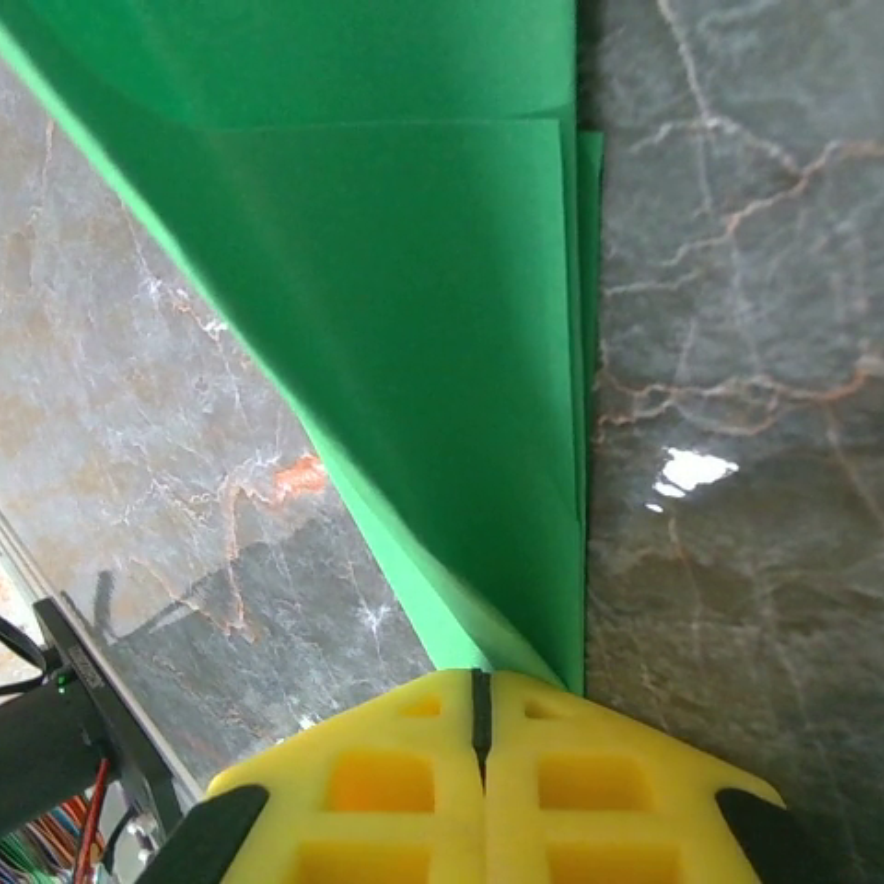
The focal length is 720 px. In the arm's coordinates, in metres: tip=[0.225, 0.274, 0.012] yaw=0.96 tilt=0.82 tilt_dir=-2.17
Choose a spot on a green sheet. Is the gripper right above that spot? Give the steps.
Green sheet: pixel (365, 175)
Going straight down, the gripper lands at: (503, 702)
Offset right in the image ~ -0.012 m
Offset up in the image ~ 0.065 m
Image right, in the arm's axes = (cos(yaw), sin(yaw)) = (cos(0.96), sin(0.96)) = (0.574, 0.819)
Image up, in the arm's axes = (-sin(yaw), cos(yaw)) = (-0.819, 0.574)
Move = offset right * image right + offset up * image up = -0.012 * (0.574, 0.819) + 0.065 * (-0.819, 0.574) = (-0.060, 0.027) m
Goal = tip + move = (0.225, 0.274) + (-0.060, 0.027) = (0.165, 0.301) m
Distance to move = sqrt((-0.060)**2 + 0.027**2) = 0.066 m
Lined up (within 0.02 m)? 0.066 >= 0.02, so no
